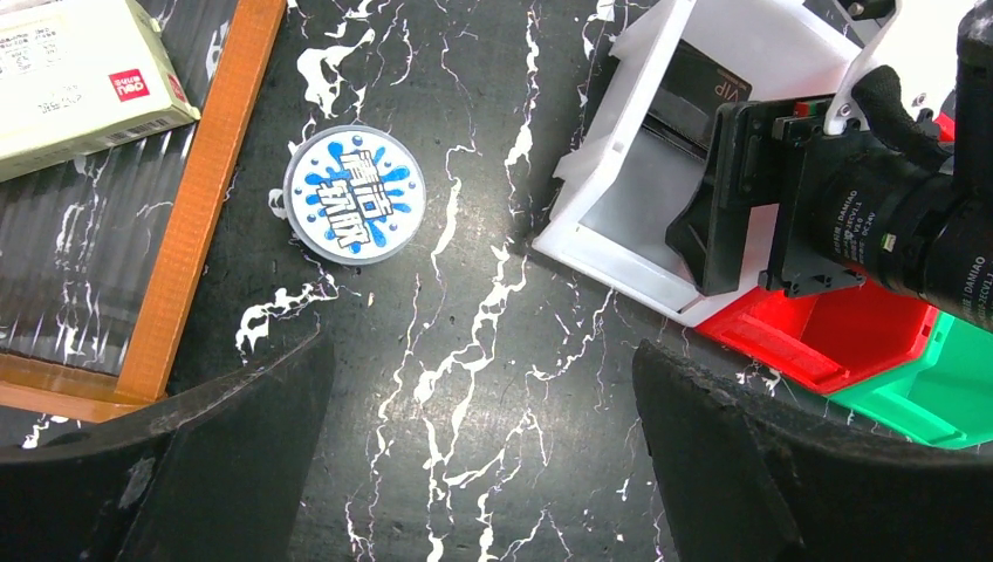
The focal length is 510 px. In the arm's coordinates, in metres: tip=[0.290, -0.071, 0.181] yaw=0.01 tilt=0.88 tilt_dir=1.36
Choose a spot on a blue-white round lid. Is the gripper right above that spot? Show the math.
Blue-white round lid: pixel (353, 196)
Spot straight below the gripper: (413, 307)
Gap right in the image ≈ -0.035 m
Gap up in the image ≈ 0.056 m
Image right, in the arm's axes = (cos(yaw), sin(yaw)) = (cos(0.01), sin(0.01)) = (1.000, 0.010)
Image up, in the arm's axes = (-sin(yaw), cos(yaw)) = (-0.010, 1.000)
Move = gap right · image right + gap up · image up = -0.035 · (1.000, 0.010) + 0.056 · (-0.010, 1.000) = (-0.036, 0.056) m
Target = tip + move = (0.290, -0.071) + (-0.036, 0.056) = (0.254, -0.015) m
Distance to move = √((-0.036)² + 0.056²) = 0.067 m
Lined up (within 0.02 m)? 0.067 ≥ 0.02, so no
